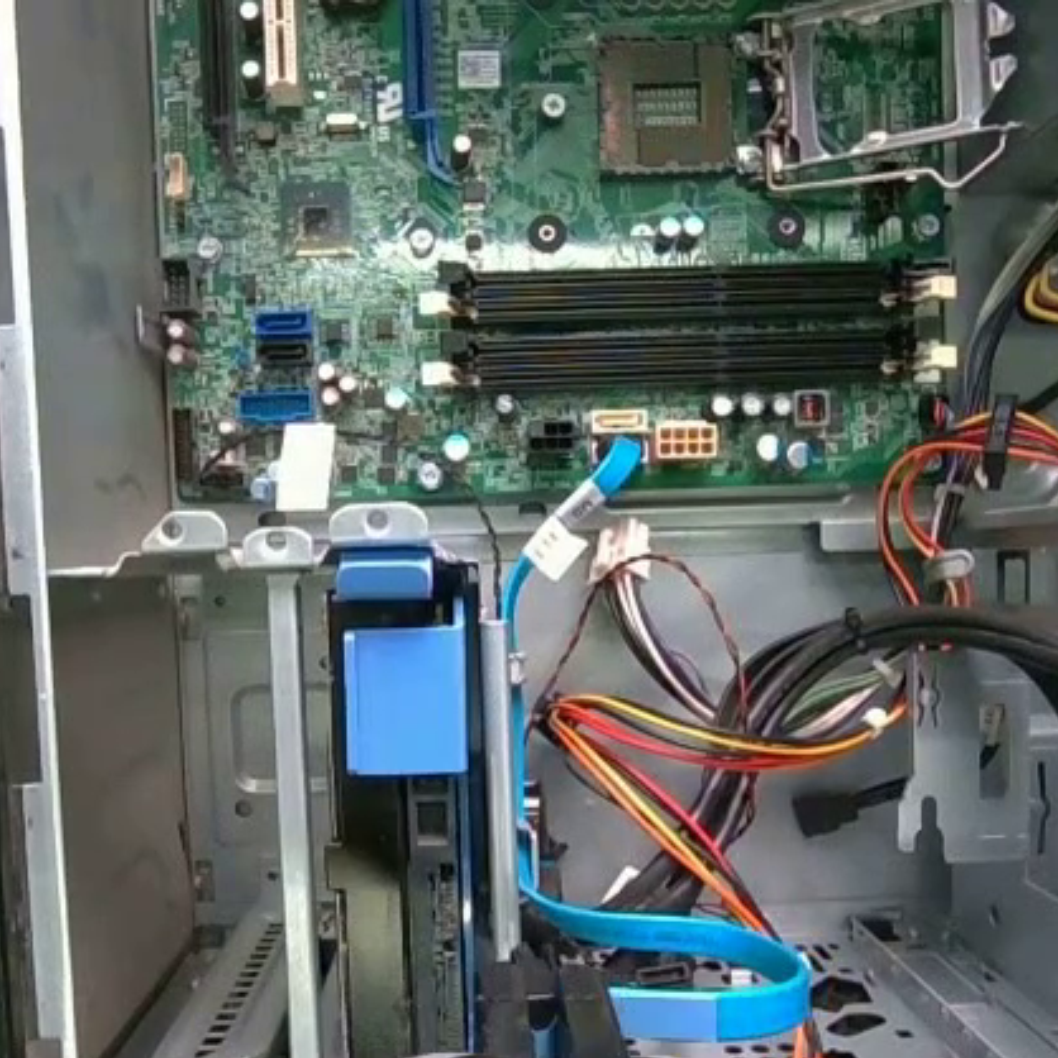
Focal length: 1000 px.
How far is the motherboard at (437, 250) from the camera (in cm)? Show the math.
Actual span ≈ 24.2 cm
Endpoints: (163, 250), (942, 250)
Span in pixels = 942 - 163 = 779 px
Distance = focal length * actual span / span in pixels = 1000 * 24.2 / 779 = 31.1 cm
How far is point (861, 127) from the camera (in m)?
0.305
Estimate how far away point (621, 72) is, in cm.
30.5
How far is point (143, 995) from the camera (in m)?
0.252
